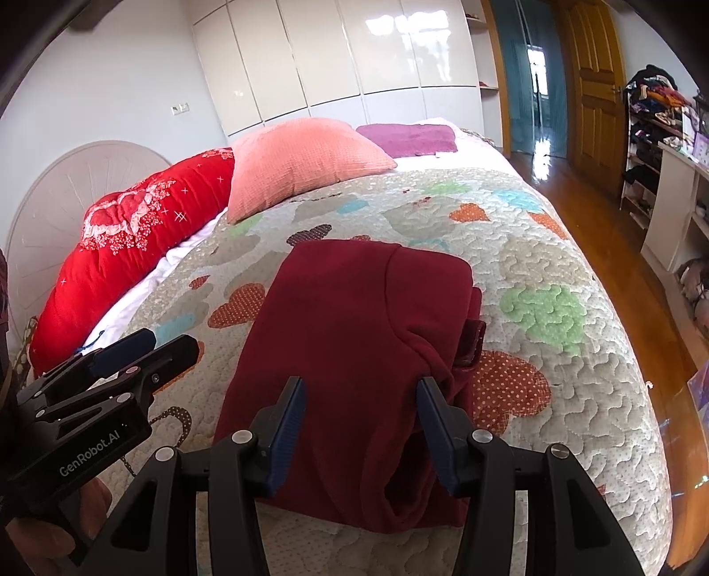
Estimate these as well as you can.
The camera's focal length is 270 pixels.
Please tell me the depth of the dark red garment located at (355, 319) as seen from the camera. Reply in plain English.
Answer: About 19.4 centimetres from the camera.
How far from the camera would you say the point at (286, 123) is? Reply in plain English.
Answer: 60.2 centimetres from the camera.
How much greater is the camera distance to the point at (245, 317) than to the point at (385, 475)? Reply in plain English.
Answer: My estimate is 20.5 centimetres.
